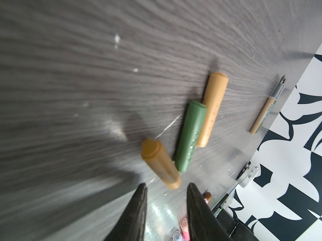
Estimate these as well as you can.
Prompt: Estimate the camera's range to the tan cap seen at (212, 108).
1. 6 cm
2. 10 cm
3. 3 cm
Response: 2

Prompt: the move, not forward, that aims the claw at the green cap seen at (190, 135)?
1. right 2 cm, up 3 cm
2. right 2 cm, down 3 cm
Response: 1

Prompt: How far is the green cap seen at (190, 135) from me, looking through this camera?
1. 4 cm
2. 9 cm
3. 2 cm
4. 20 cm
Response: 2

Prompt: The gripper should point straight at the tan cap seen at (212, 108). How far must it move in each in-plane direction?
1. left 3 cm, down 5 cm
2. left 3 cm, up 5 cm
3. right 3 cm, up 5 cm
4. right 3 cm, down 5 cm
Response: 3

